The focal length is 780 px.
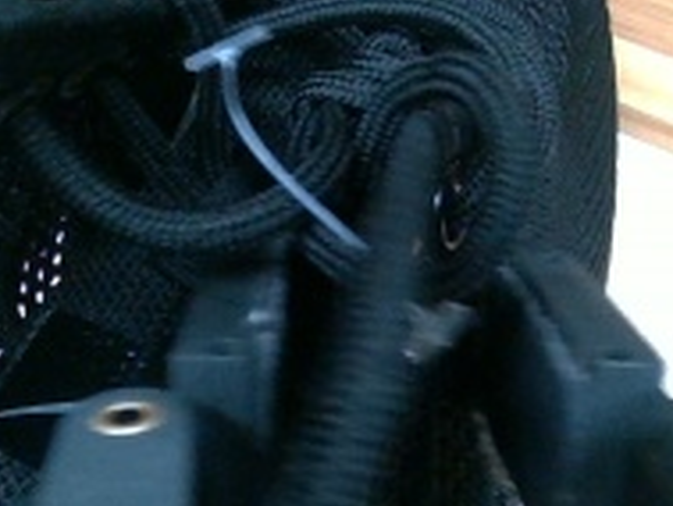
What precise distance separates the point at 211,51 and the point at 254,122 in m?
0.010

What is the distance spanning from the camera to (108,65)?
97 mm

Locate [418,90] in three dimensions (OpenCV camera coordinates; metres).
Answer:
(0.010, -0.020, 0.096)

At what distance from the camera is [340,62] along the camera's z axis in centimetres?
10.1

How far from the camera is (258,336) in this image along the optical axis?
81mm

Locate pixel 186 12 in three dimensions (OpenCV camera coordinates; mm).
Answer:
(-19, -30, 98)

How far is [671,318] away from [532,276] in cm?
9.5

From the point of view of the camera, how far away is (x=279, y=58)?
0.101 metres

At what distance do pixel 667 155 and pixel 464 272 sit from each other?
12.1 centimetres

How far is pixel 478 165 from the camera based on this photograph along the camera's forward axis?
0.314 ft

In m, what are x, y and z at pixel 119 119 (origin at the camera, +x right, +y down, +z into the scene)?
(-0.028, -0.017, 0.099)

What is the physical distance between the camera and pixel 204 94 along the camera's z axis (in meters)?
0.100

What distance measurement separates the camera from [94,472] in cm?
6.3

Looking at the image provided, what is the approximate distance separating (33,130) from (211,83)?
2.3cm

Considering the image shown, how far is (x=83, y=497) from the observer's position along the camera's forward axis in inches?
2.37

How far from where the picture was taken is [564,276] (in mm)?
93
